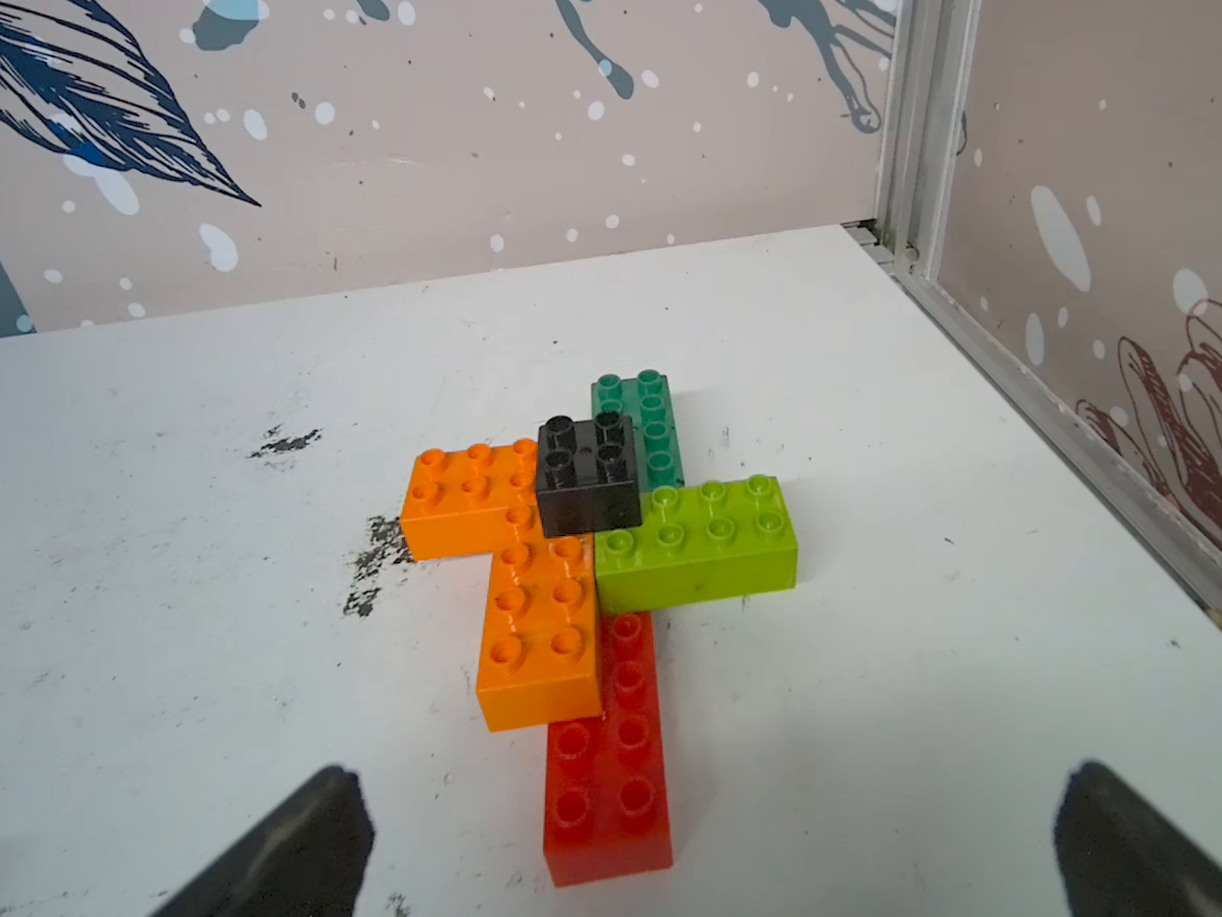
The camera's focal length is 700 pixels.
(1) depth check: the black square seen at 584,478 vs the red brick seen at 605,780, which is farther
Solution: That would be the black square.
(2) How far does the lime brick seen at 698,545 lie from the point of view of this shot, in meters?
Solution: It's about 0.224m away.
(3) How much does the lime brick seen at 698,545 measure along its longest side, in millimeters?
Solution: Looks like 62mm.
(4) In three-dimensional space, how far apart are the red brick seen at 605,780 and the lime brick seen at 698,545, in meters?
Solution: Approximately 0.068m.
